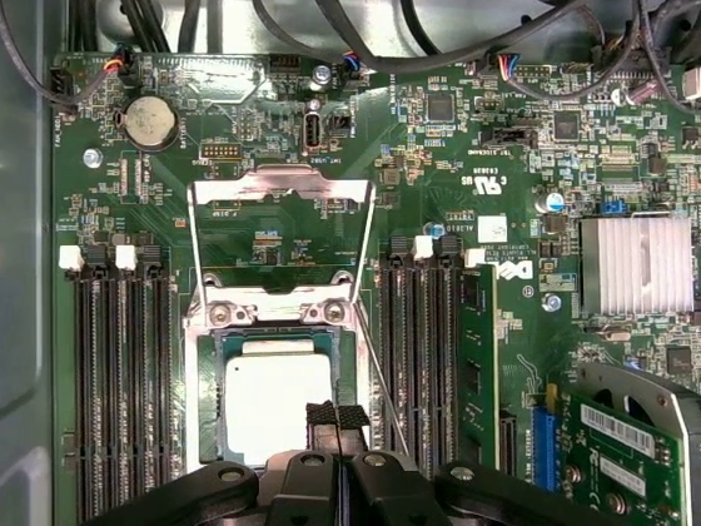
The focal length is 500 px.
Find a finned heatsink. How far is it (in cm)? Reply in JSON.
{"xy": [636, 257], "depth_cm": 20.7}
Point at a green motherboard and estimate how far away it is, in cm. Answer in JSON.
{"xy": [456, 162], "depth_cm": 21.5}
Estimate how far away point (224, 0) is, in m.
0.22
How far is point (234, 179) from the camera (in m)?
0.21
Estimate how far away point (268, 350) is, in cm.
19.9
